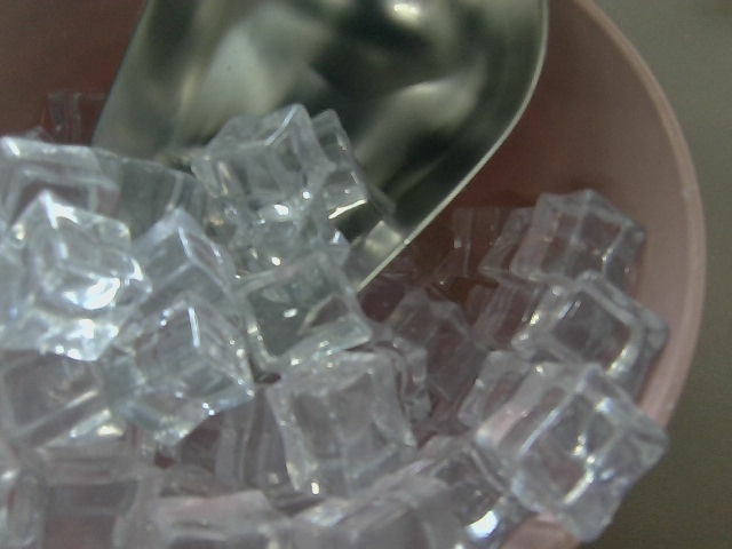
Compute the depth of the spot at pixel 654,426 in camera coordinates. That's 3.8 in.
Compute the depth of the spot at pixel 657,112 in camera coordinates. That's 5.9 in.
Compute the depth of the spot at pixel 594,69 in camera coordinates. That's 6.4 in.
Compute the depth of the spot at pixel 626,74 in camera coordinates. That's 6.1 in.
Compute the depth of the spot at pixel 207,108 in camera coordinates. That's 5.7 in.
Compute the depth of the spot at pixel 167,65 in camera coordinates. That's 5.3 in.
